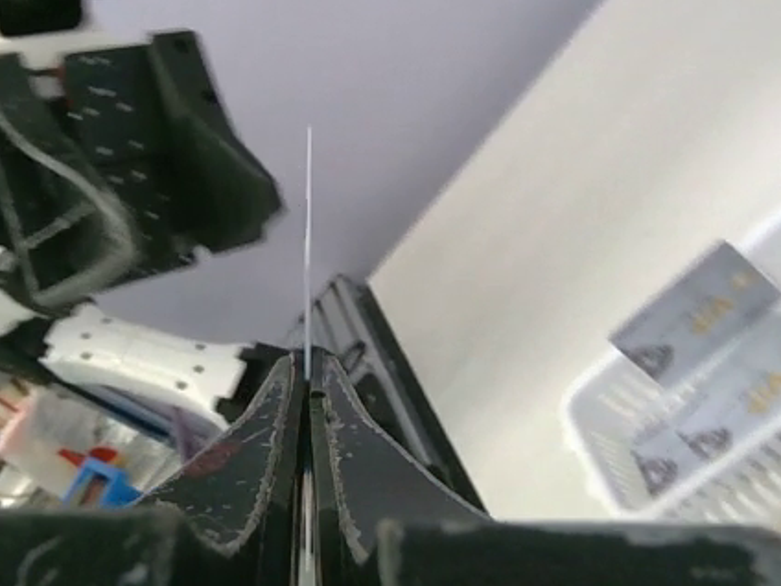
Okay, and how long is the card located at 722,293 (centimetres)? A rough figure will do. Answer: 8 centimetres.
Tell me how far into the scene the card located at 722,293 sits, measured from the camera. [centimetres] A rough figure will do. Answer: 41 centimetres.
